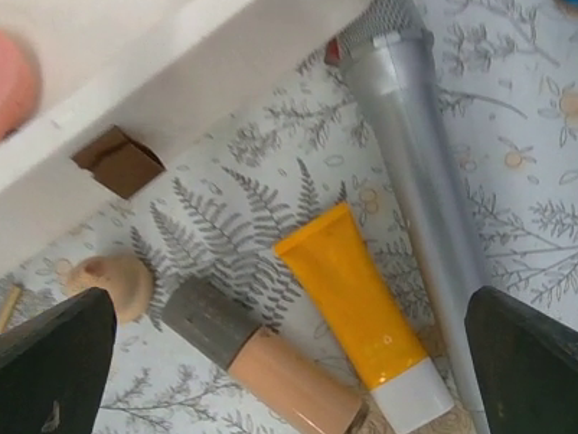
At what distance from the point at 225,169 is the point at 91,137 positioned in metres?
0.14

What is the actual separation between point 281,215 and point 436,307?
9.8 cm

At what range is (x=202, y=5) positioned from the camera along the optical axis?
20.5 cm

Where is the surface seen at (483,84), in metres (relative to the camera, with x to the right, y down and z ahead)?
(0.105, -0.071, 0.335)

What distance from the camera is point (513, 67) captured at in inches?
13.12

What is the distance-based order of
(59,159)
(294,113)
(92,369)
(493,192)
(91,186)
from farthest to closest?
(294,113)
(493,192)
(91,186)
(59,159)
(92,369)

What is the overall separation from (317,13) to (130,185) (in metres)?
0.10

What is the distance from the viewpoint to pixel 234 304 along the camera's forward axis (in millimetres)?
328

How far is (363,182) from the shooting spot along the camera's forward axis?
340 millimetres

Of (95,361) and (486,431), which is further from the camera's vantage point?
(486,431)

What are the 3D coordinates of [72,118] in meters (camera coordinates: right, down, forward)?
(-0.073, -0.033, 0.210)

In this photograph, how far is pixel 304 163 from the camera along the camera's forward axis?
1.138 ft

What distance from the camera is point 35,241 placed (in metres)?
0.28

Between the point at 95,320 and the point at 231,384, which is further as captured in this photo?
the point at 231,384

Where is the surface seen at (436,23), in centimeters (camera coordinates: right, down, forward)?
(8.1, -10.6, 34.3)

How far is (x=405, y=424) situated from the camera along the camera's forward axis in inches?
12.06

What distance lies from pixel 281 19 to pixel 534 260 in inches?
7.27

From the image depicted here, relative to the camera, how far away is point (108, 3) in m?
0.28

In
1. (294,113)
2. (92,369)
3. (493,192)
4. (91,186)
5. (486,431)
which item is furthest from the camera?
(294,113)

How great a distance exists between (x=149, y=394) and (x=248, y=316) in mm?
78

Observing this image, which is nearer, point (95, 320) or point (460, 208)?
point (95, 320)

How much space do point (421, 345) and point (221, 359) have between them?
3.98 inches

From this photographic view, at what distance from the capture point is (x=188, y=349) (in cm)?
34.7
